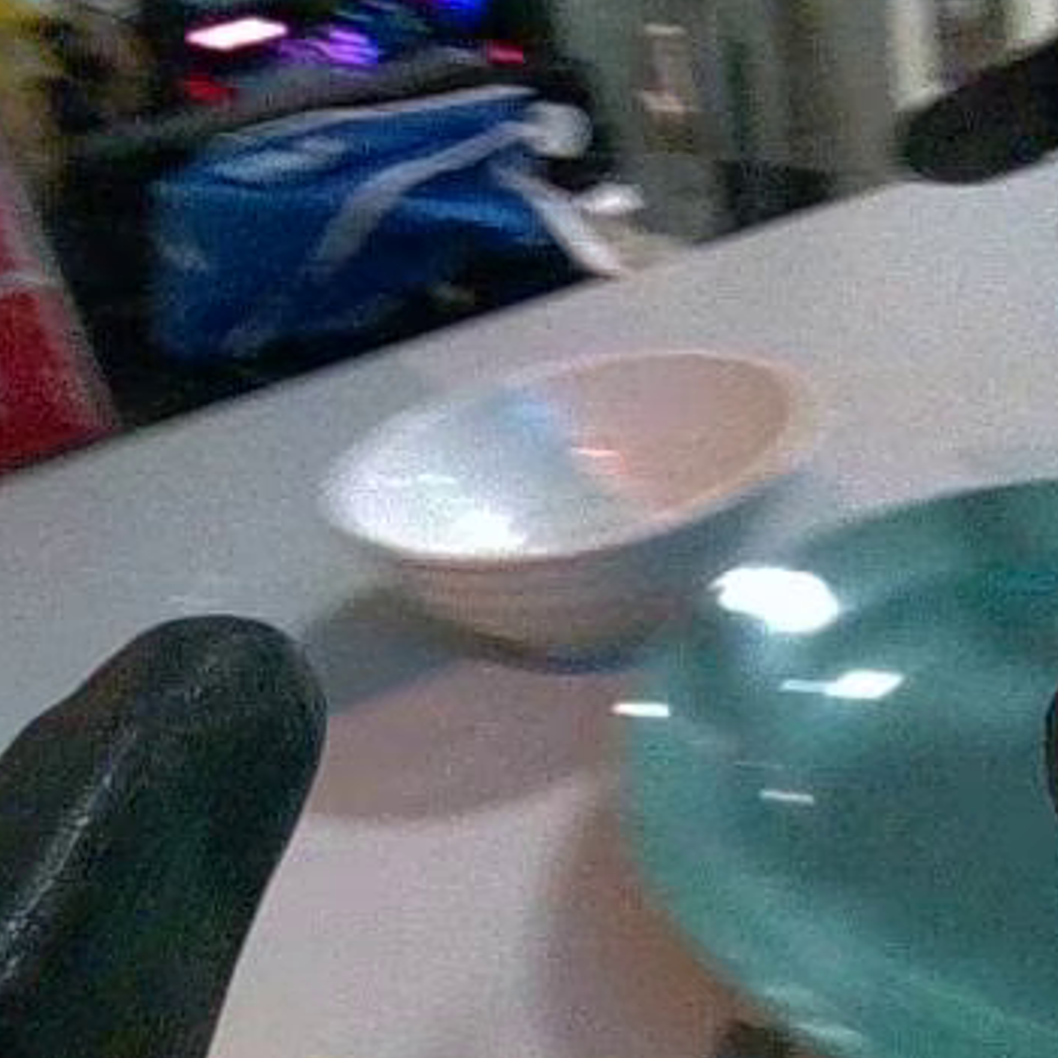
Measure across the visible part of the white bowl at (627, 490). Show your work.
Actual size: about 13.0 cm
Edges: (395, 568), (808, 431)
Size in the image = sqrt((808 - 395)^2 + (568 - 431)^2) = 435 px
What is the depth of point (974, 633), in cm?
34.0
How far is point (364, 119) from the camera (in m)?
0.864
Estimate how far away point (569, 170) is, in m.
1.076
